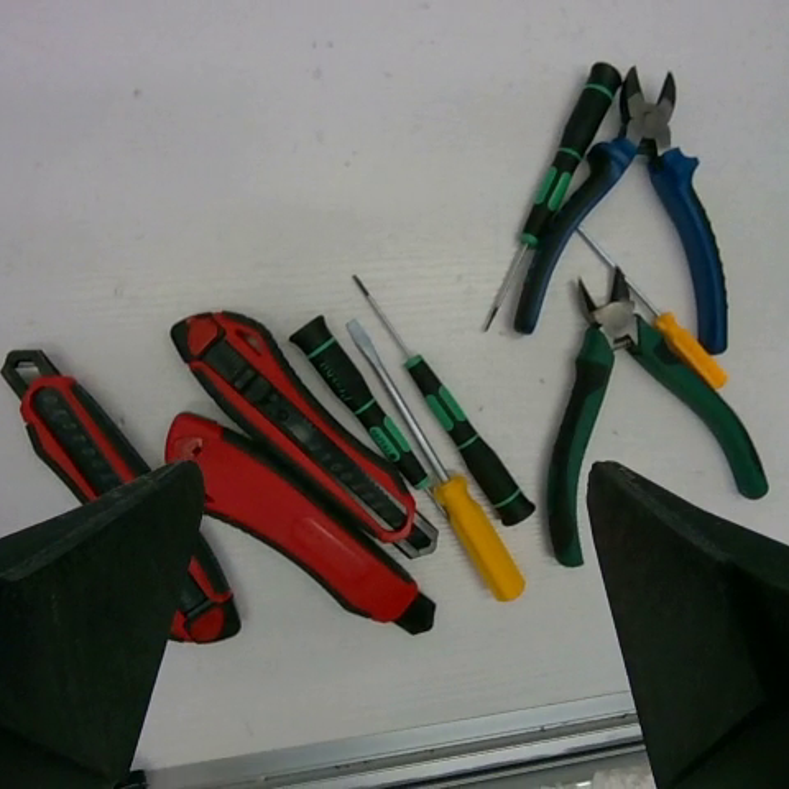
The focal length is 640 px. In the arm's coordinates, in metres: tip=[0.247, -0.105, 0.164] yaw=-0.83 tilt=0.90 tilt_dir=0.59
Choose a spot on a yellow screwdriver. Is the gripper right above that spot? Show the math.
Yellow screwdriver: pixel (679, 337)
Where the gripper would land: (349, 440)
Gap right in the picture ≈ 0.171 m
Gap up in the picture ≈ 0.049 m
Picture right, in the arm's axes = (cos(yaw), sin(yaw)) = (cos(-0.83), sin(-0.83)) = (0.675, -0.738)
Picture up, in the arm's axes = (-sin(yaw), cos(yaw)) = (0.738, 0.675)
Move = gap right × picture right + gap up × picture up = 0.171 × (0.675, -0.738) + 0.049 × (0.738, 0.675) = (0.152, -0.093) m
Goal = tip + move = (0.247, -0.105) + (0.152, -0.093) = (0.399, -0.198) m
Distance to move = √(0.152² + (-0.093)²) = 0.178 m
Lined up (within 0.02 m)? 0.178 ≥ 0.02, so no
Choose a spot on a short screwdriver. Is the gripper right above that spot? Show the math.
Short screwdriver: pixel (602, 83)
Where the gripper would land: (349, 440)
Gap right in the picture ≈ 0.126 m
Gap up in the picture ≈ 0.175 m
Picture right, in the arm's axes = (cos(yaw), sin(yaw)) = (cos(-0.83), sin(-0.83)) = (0.675, -0.738)
Picture up, in the arm's axes = (-sin(yaw), cos(yaw)) = (0.738, 0.675)
Move = gap right × picture right + gap up × picture up = 0.126 × (0.675, -0.738) + 0.175 × (0.738, 0.675) = (0.214, 0.025) m
Goal = tip + move = (0.247, -0.105) + (0.214, 0.025) = (0.461, -0.080) m
Distance to move = √(0.214² + 0.025²) = 0.215 m
Lined up (within 0.02 m)? 0.215 ≥ 0.02, so no
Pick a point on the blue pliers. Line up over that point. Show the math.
Blue pliers: pixel (646, 122)
Where the gripper would land: (349, 440)
Gap right in the picture ≈ 0.149 m
Gap up in the picture ≈ 0.157 m
Picture right, in the arm's axes = (cos(yaw), sin(yaw)) = (cos(-0.83), sin(-0.83)) = (0.675, -0.738)
Picture up, in the arm's axes = (-sin(yaw), cos(yaw)) = (0.738, 0.675)
Move = gap right × picture right + gap up × picture up = 0.149 × (0.675, -0.738) + 0.157 × (0.738, 0.675) = (0.216, -0.004) m
Goal = tip + move = (0.247, -0.105) + (0.216, -0.004) = (0.463, -0.109) m
Distance to move = √(0.216² + (-0.004)²) = 0.216 m
Already lined up (within 0.02 m)? 0.216 ≥ 0.02, so no
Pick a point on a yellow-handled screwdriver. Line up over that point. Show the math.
Yellow-handled screwdriver: pixel (489, 554)
Where the gripper would land: (349, 440)
Gap right in the picture ≈ 0.067 m
Gap up in the picture ≈ -0.057 m
Picture right, in the arm's axes = (cos(yaw), sin(yaw)) = (cos(-0.83), sin(-0.83)) = (0.675, -0.738)
Picture up, in the arm's axes = (-sin(yaw), cos(yaw)) = (0.738, 0.675)
Move = gap right × picture right + gap up × picture up = 0.067 × (0.675, -0.738) + (-0.057) × (0.738, 0.675) = (0.003, -0.088) m
Goal = tip + move = (0.247, -0.105) + (0.003, -0.088) = (0.250, -0.193) m
Distance to move = √(0.003² + (-0.088)²) = 0.088 m
Already lined up (within 0.02 m)? 0.088 ≥ 0.02, so no
